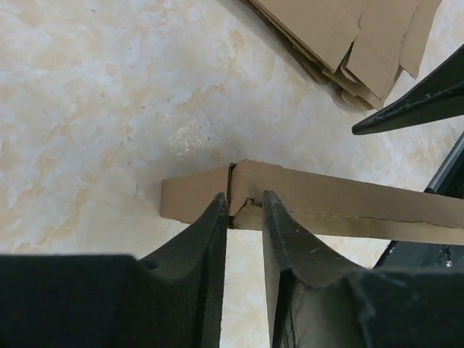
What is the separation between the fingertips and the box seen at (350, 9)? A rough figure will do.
12 in
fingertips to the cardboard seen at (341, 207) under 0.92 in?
No
